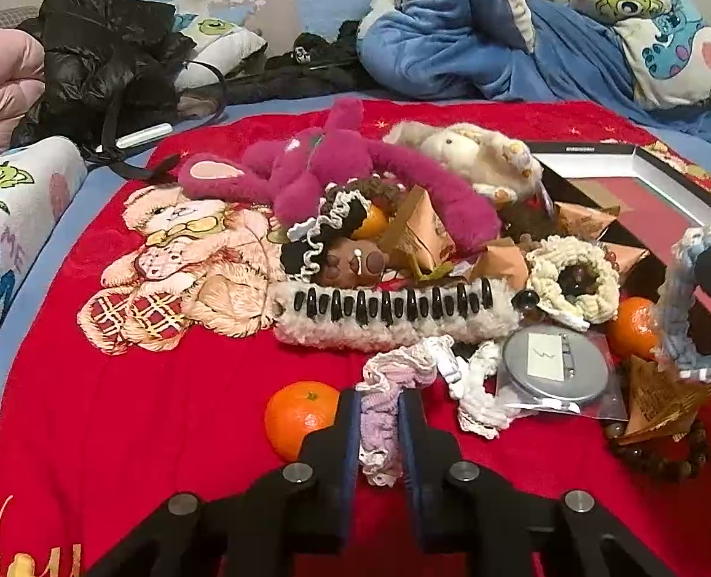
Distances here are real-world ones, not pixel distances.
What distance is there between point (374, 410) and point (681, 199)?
0.46 m

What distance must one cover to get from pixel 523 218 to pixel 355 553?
0.24 meters

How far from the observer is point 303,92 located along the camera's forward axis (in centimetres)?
80.3

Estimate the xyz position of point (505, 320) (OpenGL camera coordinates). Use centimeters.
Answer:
(7.2, -1.5, -17.0)

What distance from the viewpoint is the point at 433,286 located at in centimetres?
19.2

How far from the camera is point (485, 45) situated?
70.8 cm

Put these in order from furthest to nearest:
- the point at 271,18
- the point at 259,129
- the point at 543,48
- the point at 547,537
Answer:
the point at 271,18, the point at 543,48, the point at 259,129, the point at 547,537

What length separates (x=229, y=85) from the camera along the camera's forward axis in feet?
2.63

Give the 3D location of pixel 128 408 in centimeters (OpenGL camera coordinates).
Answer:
(-12.1, -6.2, -16.6)

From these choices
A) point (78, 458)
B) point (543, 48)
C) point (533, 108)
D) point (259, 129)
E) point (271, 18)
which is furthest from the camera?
point (271, 18)

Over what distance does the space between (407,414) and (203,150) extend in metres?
0.50

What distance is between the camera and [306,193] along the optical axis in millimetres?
273

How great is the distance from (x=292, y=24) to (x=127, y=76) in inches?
25.26

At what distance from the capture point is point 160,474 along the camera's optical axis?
5.52 inches

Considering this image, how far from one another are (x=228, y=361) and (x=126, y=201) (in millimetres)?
299

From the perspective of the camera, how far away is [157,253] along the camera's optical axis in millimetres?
284

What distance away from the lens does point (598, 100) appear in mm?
692

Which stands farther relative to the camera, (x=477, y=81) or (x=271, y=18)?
(x=271, y=18)

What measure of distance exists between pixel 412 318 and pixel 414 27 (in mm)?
766

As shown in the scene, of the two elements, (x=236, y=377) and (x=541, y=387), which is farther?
(x=236, y=377)

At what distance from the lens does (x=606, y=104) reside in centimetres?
69.5

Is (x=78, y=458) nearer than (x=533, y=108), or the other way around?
(x=78, y=458)

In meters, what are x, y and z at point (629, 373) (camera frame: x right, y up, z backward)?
(0.143, -0.044, -0.155)
